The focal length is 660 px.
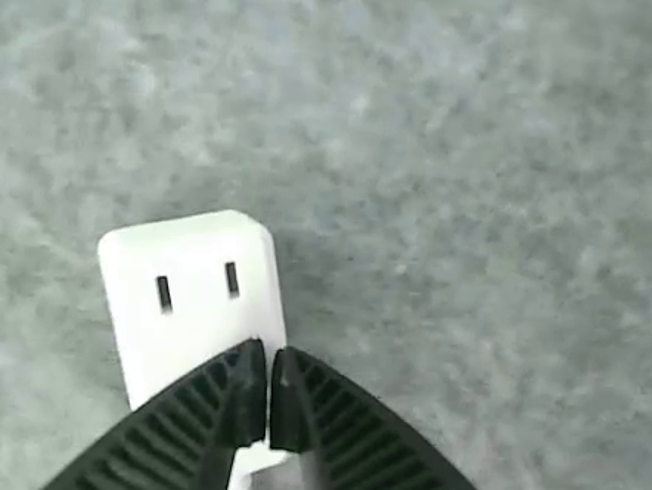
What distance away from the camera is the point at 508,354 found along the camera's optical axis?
0.139m

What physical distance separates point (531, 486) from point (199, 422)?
8.0 centimetres

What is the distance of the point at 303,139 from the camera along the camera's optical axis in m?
0.133

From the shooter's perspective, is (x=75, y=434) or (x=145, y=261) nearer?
(x=145, y=261)

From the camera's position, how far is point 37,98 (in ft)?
0.440

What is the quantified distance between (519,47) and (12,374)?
12.5cm

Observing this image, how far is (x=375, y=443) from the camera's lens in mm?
99

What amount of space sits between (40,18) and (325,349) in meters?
0.087

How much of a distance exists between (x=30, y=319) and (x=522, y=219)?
0.346 feet

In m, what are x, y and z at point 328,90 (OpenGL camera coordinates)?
(0.000, 0.030, -0.132)

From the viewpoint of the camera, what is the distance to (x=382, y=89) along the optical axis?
0.430 ft

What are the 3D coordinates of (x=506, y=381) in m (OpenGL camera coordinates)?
(0.038, -0.029, -0.140)

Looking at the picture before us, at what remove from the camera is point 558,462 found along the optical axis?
0.468ft

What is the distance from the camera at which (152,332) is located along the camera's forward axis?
12.4 cm

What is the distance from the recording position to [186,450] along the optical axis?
96mm

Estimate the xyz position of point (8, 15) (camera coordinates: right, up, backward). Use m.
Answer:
(-0.063, 0.045, -0.132)

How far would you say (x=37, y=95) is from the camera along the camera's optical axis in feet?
0.440

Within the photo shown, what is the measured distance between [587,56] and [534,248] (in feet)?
0.125

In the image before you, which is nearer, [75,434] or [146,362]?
[146,362]
